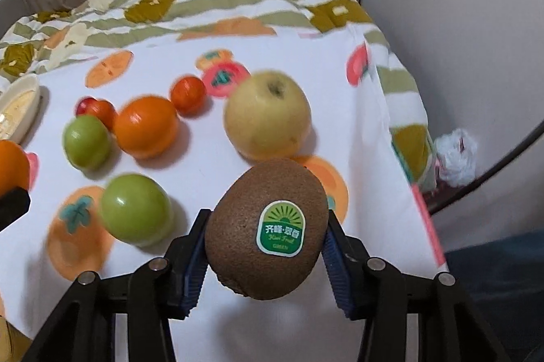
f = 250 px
If both were the same real size, which would look bigger in the photo: the kiwi or the yellow apple?
Options: the kiwi | the yellow apple
Answer:
the kiwi
Suppose a depth-based mist overlay is applied to the picture. Which of the yellow apple or the kiwi would be hidden less by the mist?
Options: the yellow apple | the kiwi
Answer:
the kiwi
